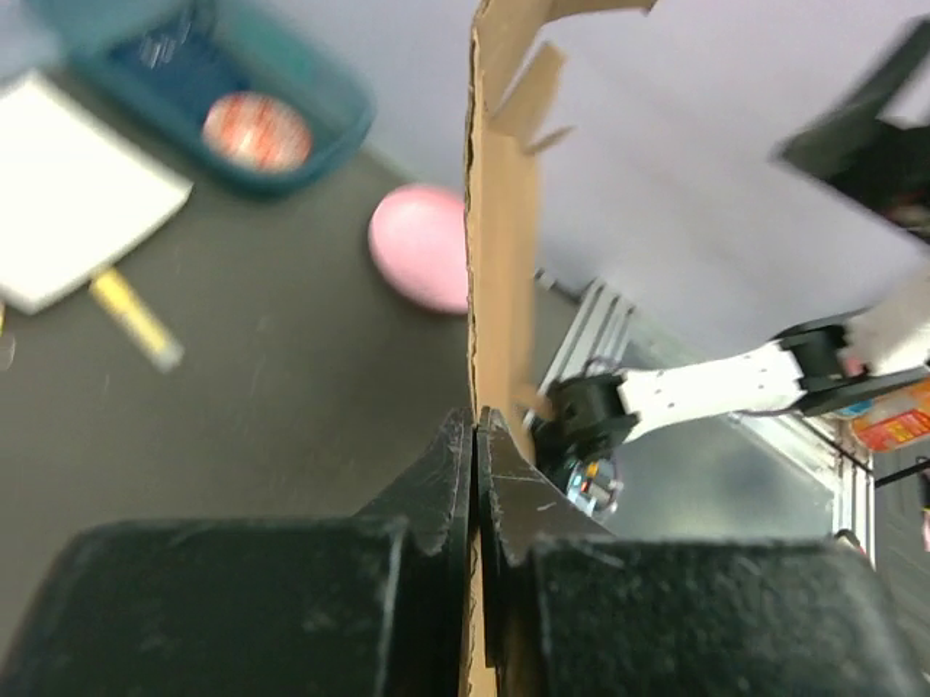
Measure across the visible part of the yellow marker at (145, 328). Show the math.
True size ≈ 12.2 cm
Edge pixels: (97, 275), (177, 364)
Size in pixels = √((177 − 97)² + (364 − 275)²) = 120 px
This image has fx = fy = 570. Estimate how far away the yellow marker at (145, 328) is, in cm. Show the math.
Depth = focal length × true size / size in pixels = 570 × 12.2 / 120 = 58.0 cm
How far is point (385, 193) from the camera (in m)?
0.798
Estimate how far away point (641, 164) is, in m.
0.748
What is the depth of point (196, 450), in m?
0.535
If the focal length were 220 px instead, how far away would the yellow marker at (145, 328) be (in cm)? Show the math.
Depth = focal length × true size / size in pixels = 220 × 12.2 / 120 = 22.4 cm
